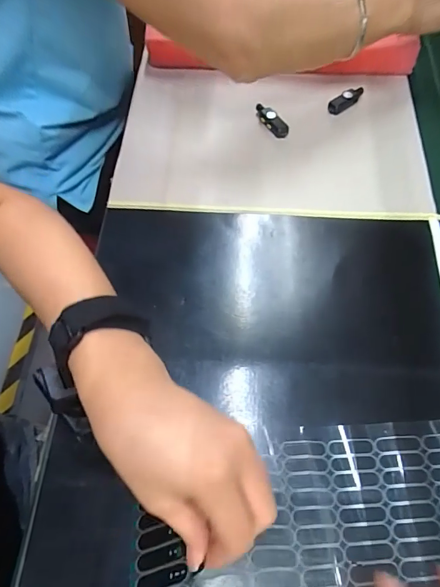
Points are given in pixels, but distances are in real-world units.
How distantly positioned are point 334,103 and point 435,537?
0.501m

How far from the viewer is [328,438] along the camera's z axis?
30.2cm

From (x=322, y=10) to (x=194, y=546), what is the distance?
491 mm

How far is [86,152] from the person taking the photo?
0.651 m

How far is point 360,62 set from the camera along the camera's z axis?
545 millimetres

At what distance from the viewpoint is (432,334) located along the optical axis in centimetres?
34.2

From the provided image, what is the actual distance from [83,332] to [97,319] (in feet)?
0.042

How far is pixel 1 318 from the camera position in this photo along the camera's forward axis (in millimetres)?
1315

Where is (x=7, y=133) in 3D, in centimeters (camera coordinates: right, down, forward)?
(-29.1, -21.5, 60.6)

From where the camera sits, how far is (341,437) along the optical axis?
0.301 metres

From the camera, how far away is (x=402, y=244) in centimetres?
40.9

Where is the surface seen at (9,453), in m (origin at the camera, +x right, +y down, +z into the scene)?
(-0.233, 0.182, 0.426)

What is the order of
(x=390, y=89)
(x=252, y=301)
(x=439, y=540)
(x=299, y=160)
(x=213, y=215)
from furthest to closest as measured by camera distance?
(x=390, y=89)
(x=299, y=160)
(x=213, y=215)
(x=252, y=301)
(x=439, y=540)

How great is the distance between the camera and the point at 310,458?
0.292 meters

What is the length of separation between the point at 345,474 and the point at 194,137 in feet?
1.416

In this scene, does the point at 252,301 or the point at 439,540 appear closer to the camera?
the point at 439,540

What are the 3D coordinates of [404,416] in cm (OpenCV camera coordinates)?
(16.3, 10.8, 30.9)

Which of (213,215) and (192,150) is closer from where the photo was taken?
(213,215)

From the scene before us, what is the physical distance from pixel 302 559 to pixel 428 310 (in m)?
0.252

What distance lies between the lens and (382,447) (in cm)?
29.6

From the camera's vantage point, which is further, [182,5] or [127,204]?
[127,204]

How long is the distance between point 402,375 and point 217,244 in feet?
0.752

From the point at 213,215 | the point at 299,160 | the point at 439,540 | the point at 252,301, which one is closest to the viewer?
the point at 439,540
